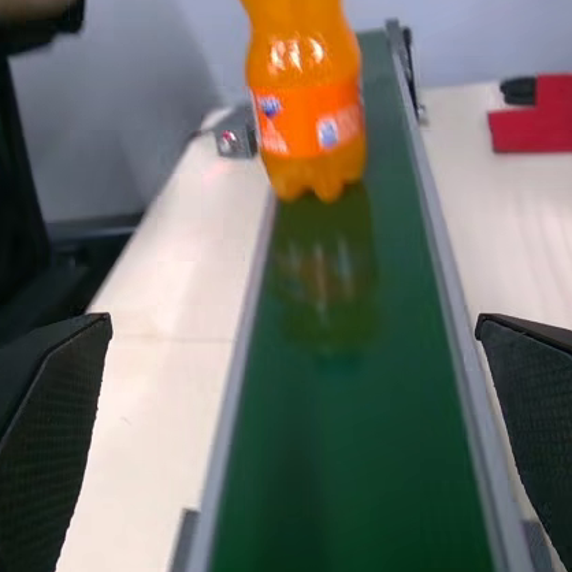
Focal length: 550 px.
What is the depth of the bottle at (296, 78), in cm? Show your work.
Real span ≈ 6.0 cm
Edges: (248, 84), (360, 71)
Span in the image = √((360 - 248)² + (84 - 71)²) = 113 px
Distance = focal length · real span / span in the image = 550 · 6.0 / 113 = 29.2 cm
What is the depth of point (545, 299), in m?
0.314
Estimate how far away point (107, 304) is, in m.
0.412
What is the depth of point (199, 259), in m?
0.434
